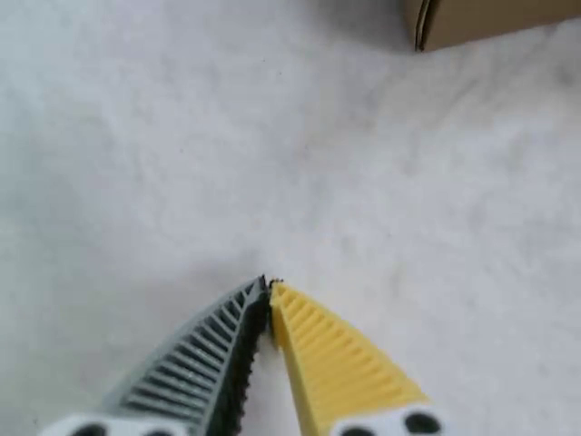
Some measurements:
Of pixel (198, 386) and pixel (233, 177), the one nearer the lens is pixel (198, 386).
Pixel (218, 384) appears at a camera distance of 8.7 centimeters.
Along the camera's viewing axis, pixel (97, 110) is 16.2 centimeters out.
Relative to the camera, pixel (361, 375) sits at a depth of 9.1 centimeters.
